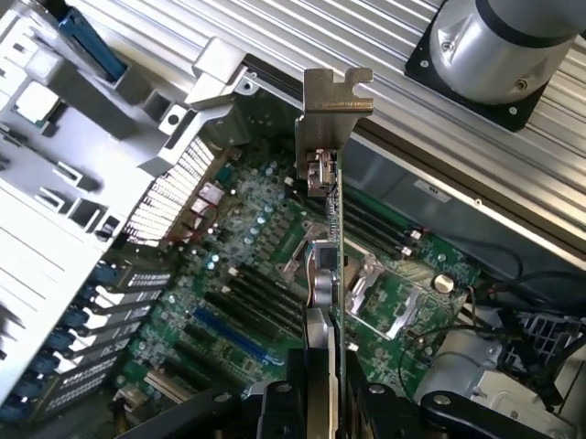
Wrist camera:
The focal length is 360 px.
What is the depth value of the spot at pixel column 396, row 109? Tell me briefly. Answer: About 44.2 centimetres.
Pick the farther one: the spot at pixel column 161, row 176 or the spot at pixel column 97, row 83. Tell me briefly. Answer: Looks like the spot at pixel column 97, row 83.
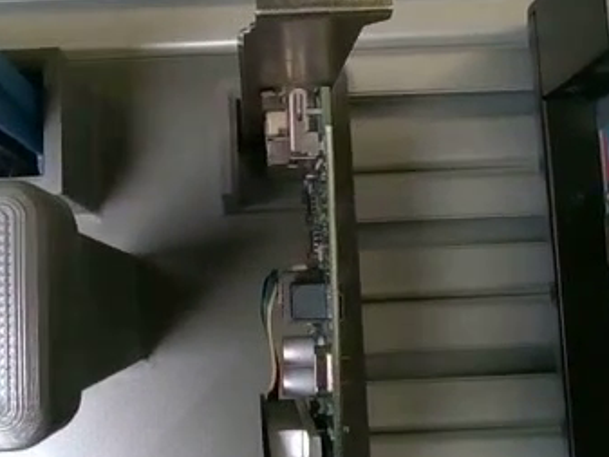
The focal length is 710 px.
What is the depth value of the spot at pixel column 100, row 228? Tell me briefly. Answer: About 21.1 centimetres.
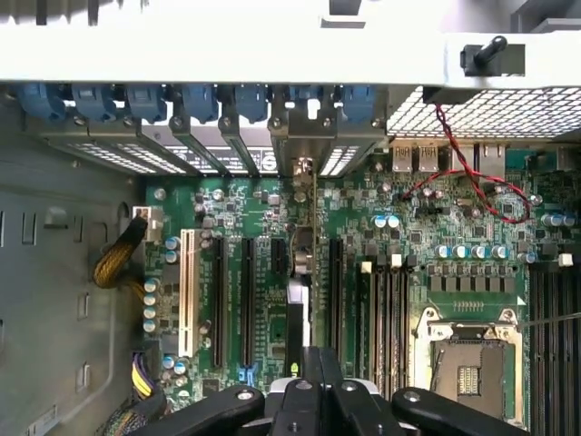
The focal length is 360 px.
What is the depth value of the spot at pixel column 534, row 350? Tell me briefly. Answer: About 25.1 centimetres.
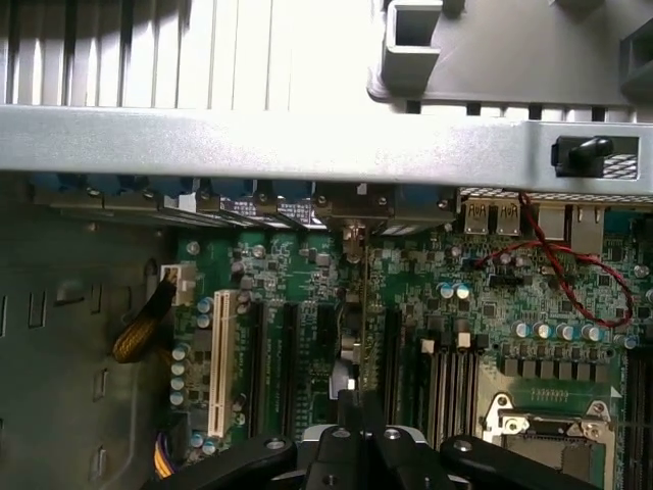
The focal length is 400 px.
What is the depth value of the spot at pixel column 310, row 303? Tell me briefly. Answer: About 24.9 centimetres.
